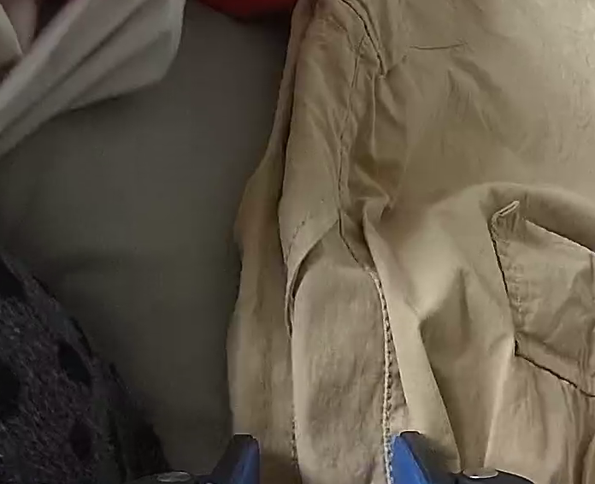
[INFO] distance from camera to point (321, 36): 211mm.
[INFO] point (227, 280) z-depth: 200mm.
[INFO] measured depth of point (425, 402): 158mm.
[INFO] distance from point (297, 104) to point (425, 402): 100mm.
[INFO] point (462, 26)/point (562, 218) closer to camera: Point (562, 218).
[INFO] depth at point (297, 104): 198mm.
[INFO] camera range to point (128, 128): 193mm.
